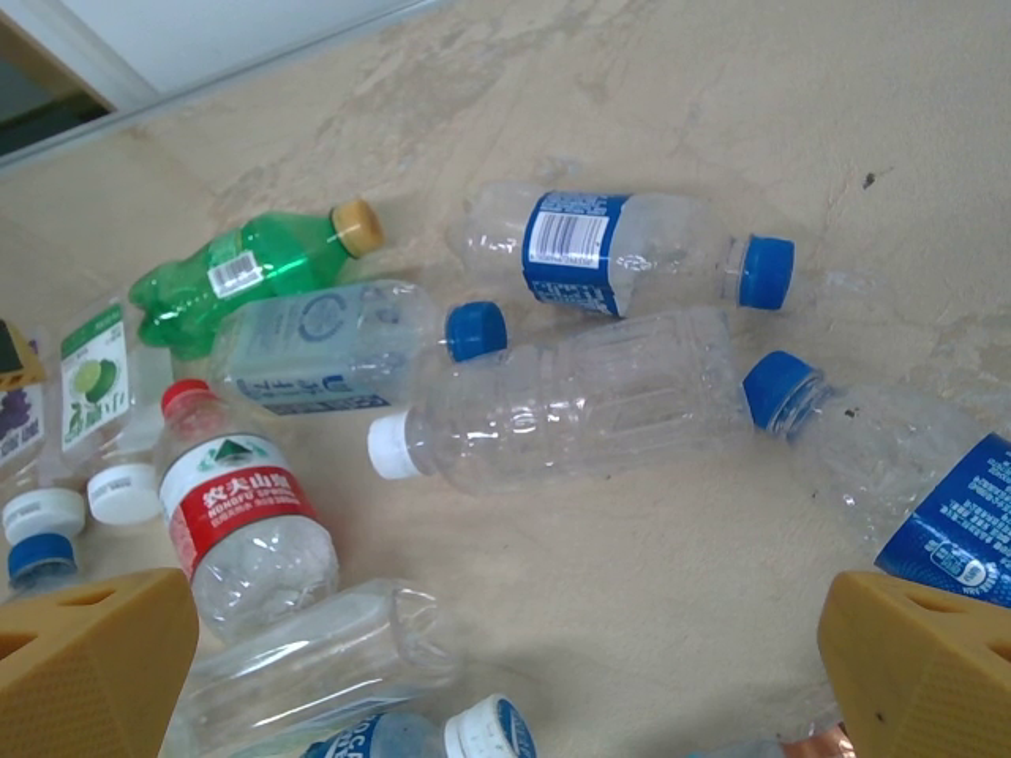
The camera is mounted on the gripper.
<question>Would rotating the camera to the right push the green bottle at (286, 253) further from the centre of view?</question>
<answer>Yes</answer>
<question>In the camera image, which one lacks the other on its left side: the blue-labelled bottle at (910, 466) or the white cap at (120, 490)?</question>
<answer>The white cap</answer>
<question>To help someone find the white cap at (120, 490), should I tell them to look left of the blue-labelled bottle at (910, 466) in the image?</question>
<answer>Yes</answer>
<question>If a depth image from this camera shows near things brighter, would the blue-labelled bottle at (910, 466) appear brighter than the yellow cap at (356, 221)?</question>
<answer>Yes</answer>
<question>If y counts upward from the bottom of the image, does min(y of the green bottle at (286, 253), y of the blue-labelled bottle at (910, 466)) equal the y of the green bottle at (286, 253)?</question>
<answer>No</answer>
